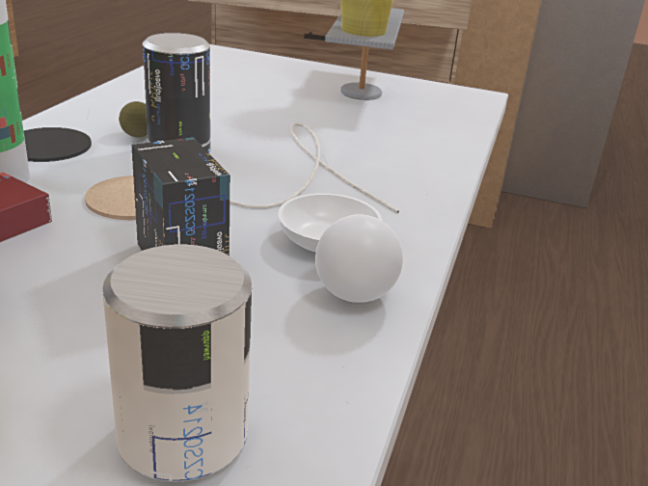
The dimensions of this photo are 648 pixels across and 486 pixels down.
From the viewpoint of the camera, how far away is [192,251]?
0.387 meters

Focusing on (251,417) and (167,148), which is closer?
(251,417)

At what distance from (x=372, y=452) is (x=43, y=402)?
199 mm

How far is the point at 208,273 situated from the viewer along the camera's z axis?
36.8 centimetres

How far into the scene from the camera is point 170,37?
727mm

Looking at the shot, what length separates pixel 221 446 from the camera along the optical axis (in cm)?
38.4

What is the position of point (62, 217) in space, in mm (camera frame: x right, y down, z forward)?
(-231, -23, 635)

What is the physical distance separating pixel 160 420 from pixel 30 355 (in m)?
0.155

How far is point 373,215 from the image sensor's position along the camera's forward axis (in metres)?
0.636

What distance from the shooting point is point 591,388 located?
1505 mm

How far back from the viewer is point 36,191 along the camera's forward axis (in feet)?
2.015

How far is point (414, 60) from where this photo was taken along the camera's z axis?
5.277ft

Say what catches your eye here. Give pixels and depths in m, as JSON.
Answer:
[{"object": "can", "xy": [178, 360], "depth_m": 0.344}, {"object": "ball", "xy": [359, 258], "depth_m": 0.511}]

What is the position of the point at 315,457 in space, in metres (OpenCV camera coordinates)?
(-0.005, 0.123, 0.411)

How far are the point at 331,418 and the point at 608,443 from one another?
110.8 cm

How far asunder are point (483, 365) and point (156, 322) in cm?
130.2
